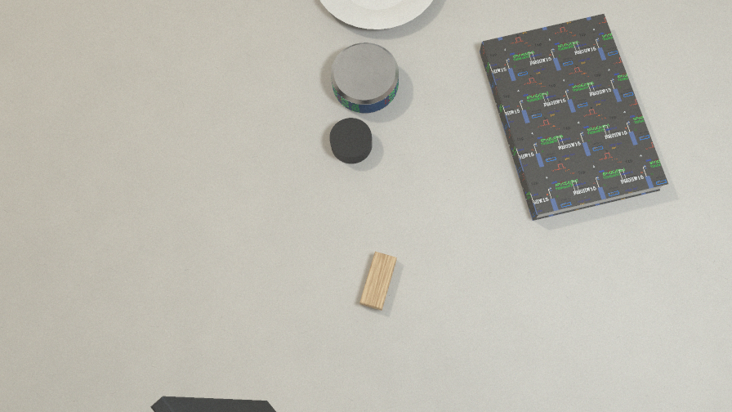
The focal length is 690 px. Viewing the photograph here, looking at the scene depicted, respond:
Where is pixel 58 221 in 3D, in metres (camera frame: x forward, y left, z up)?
(0.847, 0.379, -0.019)

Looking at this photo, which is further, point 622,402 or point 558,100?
point 558,100

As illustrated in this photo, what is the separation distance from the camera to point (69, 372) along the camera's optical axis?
795 millimetres

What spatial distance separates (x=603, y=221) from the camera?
823 mm

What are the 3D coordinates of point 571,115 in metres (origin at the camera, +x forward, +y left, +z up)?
(0.835, -0.250, 0.110)

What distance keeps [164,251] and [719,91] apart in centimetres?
71.9

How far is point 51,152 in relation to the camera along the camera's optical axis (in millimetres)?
873

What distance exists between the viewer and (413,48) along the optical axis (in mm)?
897

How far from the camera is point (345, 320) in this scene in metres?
0.801

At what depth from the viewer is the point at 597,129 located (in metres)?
0.828

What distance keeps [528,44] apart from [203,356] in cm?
54.8

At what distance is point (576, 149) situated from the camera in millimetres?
822

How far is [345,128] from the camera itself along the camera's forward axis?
843 mm

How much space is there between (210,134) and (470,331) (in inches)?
15.92

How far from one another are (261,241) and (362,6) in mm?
342

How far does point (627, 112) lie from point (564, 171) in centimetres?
11.1

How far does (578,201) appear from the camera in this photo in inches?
31.66

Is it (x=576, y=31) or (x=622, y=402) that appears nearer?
(x=622, y=402)

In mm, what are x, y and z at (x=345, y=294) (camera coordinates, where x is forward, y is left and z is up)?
(809, 24, -105)

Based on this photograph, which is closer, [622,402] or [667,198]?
[622,402]

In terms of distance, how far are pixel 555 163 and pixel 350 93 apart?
0.857ft
